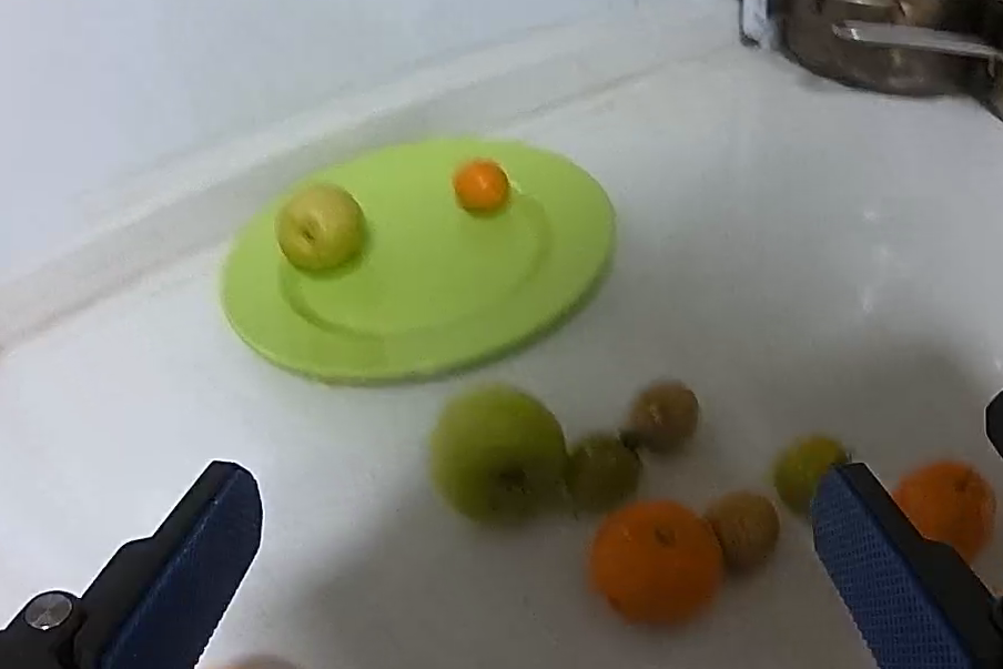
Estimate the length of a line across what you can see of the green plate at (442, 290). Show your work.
Actual size ≈ 21.7 cm
Opposite edges: (223, 308), (613, 210)
Apparent size = √((613 - 223)² + (308 - 210)²) = 402 px
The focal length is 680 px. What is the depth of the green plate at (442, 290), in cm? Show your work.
Depth = focal length × actual size / apparent size = 680 × 21.7 / 402 = 36.7 cm
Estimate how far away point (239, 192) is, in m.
0.42
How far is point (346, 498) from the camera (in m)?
0.26
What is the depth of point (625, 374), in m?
0.30
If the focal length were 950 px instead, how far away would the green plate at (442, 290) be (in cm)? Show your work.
Depth = focal length × actual size / apparent size = 950 × 21.7 / 402 = 51.3 cm
